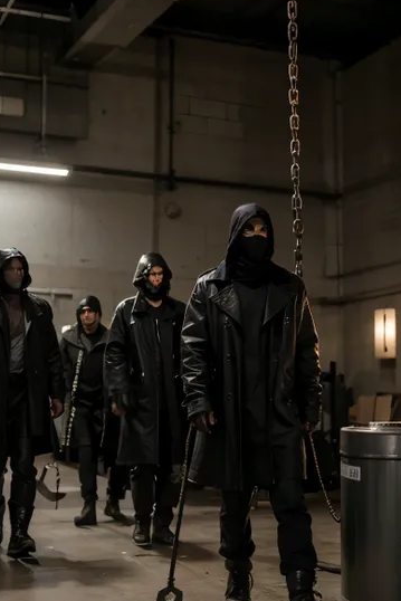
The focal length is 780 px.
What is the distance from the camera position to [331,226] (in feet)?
41.0

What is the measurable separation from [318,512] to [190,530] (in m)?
1.44

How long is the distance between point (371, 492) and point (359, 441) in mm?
164

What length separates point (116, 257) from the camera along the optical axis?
434 inches

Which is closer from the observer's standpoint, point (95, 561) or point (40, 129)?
point (95, 561)

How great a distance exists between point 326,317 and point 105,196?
3930 mm

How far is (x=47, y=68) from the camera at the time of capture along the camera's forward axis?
426 inches

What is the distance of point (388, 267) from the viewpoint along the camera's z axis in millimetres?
11233

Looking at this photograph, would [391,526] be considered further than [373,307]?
No

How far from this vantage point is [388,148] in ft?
37.4

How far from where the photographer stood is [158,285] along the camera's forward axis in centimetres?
489

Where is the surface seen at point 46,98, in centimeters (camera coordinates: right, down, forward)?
(-210, -274, 1066)

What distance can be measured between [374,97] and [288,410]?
9649 millimetres

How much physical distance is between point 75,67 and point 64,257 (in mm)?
2665

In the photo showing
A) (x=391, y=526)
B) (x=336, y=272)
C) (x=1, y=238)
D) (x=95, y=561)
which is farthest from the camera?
(x=336, y=272)

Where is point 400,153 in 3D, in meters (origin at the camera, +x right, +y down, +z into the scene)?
(2.82, -2.07, 11.13)

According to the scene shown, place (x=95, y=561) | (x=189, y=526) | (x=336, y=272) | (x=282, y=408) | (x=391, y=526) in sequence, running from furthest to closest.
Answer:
1. (x=336, y=272)
2. (x=189, y=526)
3. (x=95, y=561)
4. (x=282, y=408)
5. (x=391, y=526)

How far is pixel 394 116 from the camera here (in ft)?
37.0

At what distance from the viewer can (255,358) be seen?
314cm

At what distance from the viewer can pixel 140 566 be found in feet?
13.7

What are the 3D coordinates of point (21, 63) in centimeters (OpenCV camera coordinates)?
(-245, -326, 1075)

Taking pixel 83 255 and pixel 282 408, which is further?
pixel 83 255

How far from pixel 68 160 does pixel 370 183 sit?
14.7 ft
